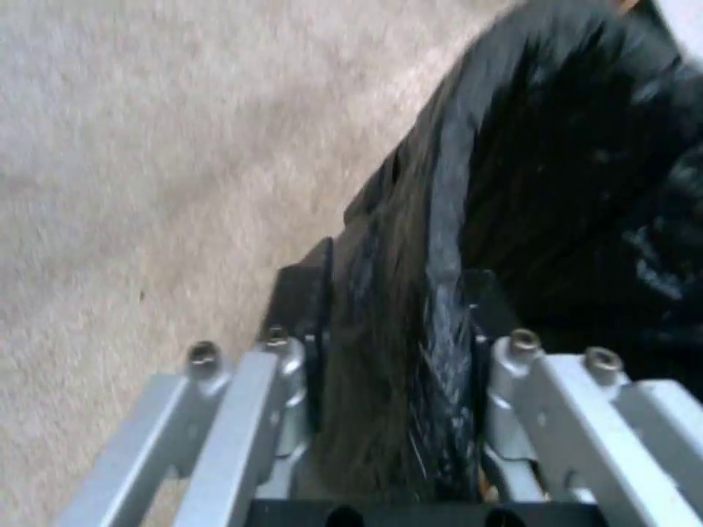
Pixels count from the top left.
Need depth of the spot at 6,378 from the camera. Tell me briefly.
That's 0.291 m.
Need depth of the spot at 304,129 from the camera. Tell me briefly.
That's 0.415 m.
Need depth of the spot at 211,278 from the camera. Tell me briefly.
That's 0.348 m.
